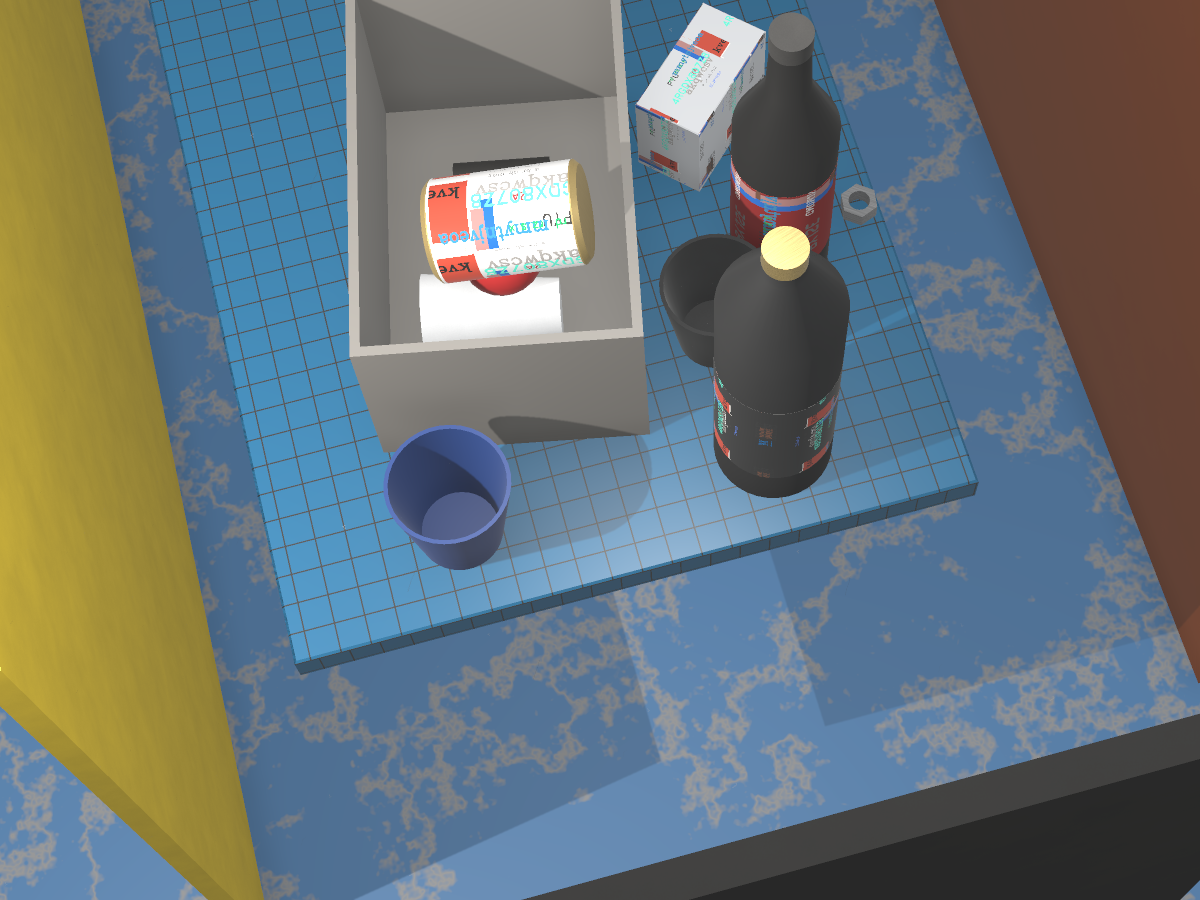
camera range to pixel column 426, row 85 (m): 1.73
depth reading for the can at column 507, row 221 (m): 1.51
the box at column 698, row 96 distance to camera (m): 1.66
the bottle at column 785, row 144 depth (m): 1.51
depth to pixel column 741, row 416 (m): 1.51
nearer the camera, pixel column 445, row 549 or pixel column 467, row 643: pixel column 445, row 549
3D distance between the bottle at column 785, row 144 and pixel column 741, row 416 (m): 0.19
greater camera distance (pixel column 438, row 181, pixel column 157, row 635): pixel column 157, row 635
